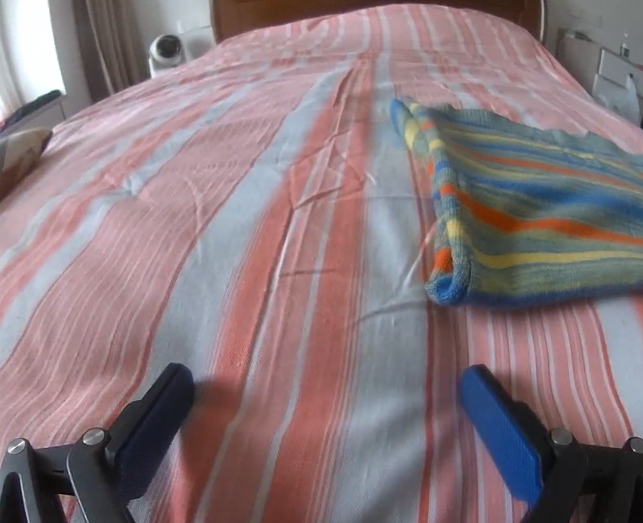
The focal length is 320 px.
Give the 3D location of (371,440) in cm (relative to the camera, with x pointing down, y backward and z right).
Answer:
(4.3, -6.8, 1.2)

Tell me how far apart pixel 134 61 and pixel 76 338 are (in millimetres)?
2292

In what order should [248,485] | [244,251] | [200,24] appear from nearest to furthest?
[248,485] < [244,251] < [200,24]

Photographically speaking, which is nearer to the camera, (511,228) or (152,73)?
(511,228)

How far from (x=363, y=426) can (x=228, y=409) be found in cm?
3.6

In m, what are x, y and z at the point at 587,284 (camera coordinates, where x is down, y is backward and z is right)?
(0.008, -0.096, 0.106)

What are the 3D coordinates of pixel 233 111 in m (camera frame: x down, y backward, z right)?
(-0.147, -0.283, -0.086)

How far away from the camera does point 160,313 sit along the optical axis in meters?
0.103

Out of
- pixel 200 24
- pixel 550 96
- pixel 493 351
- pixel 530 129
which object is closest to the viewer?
pixel 493 351

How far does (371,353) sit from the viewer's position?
0.087 metres

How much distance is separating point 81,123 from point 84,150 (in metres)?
0.267

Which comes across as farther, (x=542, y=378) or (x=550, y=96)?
(x=550, y=96)

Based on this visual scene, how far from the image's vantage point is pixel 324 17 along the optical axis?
46.38 inches

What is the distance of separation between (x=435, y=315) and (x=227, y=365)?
6.5 cm

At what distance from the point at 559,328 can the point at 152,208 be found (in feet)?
0.638

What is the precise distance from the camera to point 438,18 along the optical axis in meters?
0.971

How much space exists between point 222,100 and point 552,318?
0.379 m

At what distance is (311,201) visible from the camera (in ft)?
0.488

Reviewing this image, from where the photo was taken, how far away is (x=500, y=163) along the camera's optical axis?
181 millimetres

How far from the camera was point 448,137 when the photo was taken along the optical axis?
0.651ft

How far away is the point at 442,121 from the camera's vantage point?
0.781ft

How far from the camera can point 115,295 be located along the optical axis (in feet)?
0.363

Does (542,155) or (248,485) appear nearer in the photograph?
(248,485)
